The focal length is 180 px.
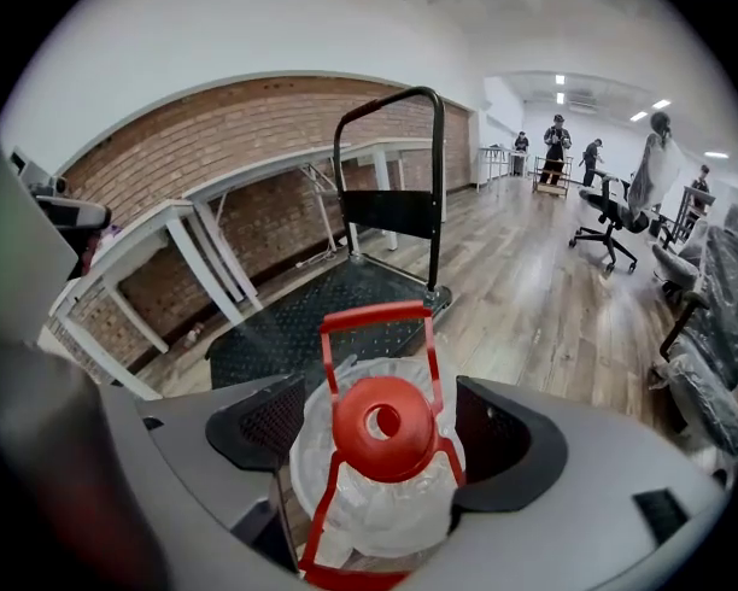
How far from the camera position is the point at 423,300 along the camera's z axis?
647 mm

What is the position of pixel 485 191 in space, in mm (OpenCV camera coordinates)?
(1998, -1794, 2547)

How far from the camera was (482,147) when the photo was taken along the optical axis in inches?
82.59

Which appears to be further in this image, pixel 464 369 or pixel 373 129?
pixel 373 129

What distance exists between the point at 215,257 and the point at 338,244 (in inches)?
38.28

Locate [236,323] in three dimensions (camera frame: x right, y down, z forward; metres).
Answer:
(-0.655, 0.143, 0.791)

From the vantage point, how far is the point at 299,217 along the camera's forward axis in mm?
1319

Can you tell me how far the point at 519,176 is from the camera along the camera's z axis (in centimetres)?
375.1

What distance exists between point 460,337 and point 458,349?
0.059m

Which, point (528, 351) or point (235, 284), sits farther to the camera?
point (235, 284)

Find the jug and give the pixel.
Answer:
(376, 496)

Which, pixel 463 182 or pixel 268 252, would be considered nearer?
pixel 268 252

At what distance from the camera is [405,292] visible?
2.282 ft

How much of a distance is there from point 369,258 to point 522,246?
1.179 m

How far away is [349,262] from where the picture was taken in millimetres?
960

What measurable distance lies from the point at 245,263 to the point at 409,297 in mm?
1206

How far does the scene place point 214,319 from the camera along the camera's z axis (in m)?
1.110

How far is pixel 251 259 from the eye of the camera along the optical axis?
3.970 feet
